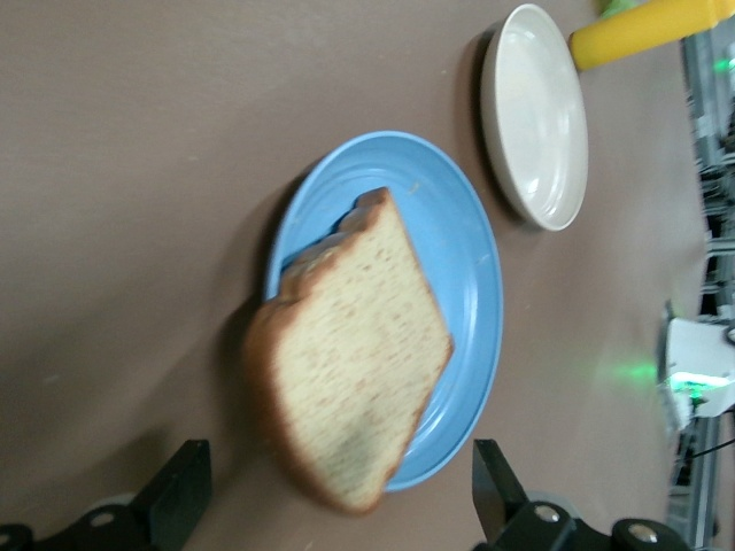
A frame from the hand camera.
The z-distance from the camera to the plate at pixel x=440, y=207 is 30.7 centimetres.
In the left-right direction, the plate at pixel x=440, y=207 is displaced from the claw by 5.8 centimetres right.
The end effector points straight at the bread after shifting 0.0 centimetres right and 2.7 centimetres up.
Seen from the wrist camera, the plate at pixel x=440, y=207 sits off the gripper axis vertically, at 10.0 centimetres up.
Along the camera's viewing axis, the bread is 20.0 centimetres out.
